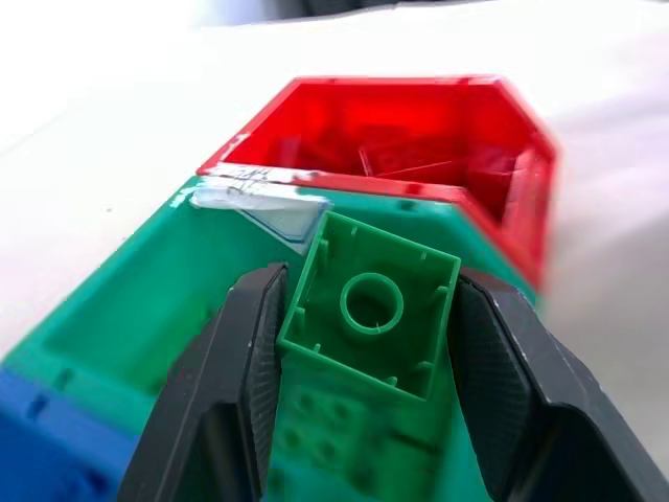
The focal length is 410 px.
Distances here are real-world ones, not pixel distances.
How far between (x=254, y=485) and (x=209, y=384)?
0.064 feet

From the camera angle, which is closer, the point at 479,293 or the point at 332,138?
the point at 479,293

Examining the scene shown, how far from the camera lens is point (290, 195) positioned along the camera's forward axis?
16.9 cm

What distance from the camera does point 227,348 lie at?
6.6 cm

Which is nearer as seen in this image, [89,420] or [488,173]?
[89,420]

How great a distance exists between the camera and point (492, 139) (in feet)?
0.797

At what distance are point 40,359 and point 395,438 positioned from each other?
12.9 centimetres

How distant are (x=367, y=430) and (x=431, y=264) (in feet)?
0.315

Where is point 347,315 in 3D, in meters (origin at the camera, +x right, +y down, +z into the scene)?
(0.003, 0.013, 0.089)

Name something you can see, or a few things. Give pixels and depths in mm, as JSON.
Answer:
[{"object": "green block", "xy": [372, 317], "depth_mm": 96}]

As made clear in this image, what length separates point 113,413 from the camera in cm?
12.4

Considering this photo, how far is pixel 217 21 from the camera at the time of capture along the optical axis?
0.723 metres

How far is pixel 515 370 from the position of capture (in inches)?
2.46

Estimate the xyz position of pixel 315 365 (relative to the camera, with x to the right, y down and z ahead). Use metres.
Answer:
(-0.004, 0.023, 0.083)

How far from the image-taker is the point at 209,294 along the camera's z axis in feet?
0.662

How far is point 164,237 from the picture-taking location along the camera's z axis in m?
0.182

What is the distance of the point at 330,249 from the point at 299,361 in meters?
0.028

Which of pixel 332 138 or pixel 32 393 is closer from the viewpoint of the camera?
pixel 32 393
